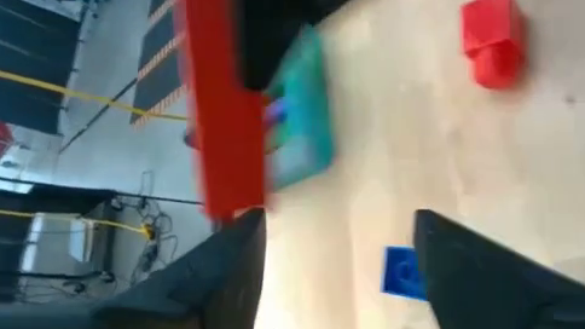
> How far into the scene is pixel (567, 44), counting from the camera, in meters? Round it. Use a full sentence.
The camera sees pixel (567, 44) at a depth of 0.24 m.
> distance from camera to pixel (436, 92), in meters? Round it. Use a full sentence.
The distance between the lens and pixel (436, 92) is 0.30 m.
> How far does the camera sit from pixel (96, 3), in meters? Round it. Use a full sentence.
The camera is separated from pixel (96, 3) by 5.09 m.
> Of the two, pixel (1, 299) and pixel (404, 52), which is closest to the camera? Use a full sentence.
Out of pixel (1, 299) and pixel (404, 52), closest to the camera is pixel (404, 52).
> Of pixel (114, 7) and pixel (294, 64), which is a longer way from the camera? Use a full sentence.
Of pixel (114, 7) and pixel (294, 64), the more remote from the camera is pixel (114, 7).
> If I drew a straight line from pixel (567, 44) to pixel (96, 3), how long would it be, in meters? Round it. Use a full sentence.
Measured in 3D, the distance from pixel (567, 44) to pixel (96, 3) is 5.90 m.
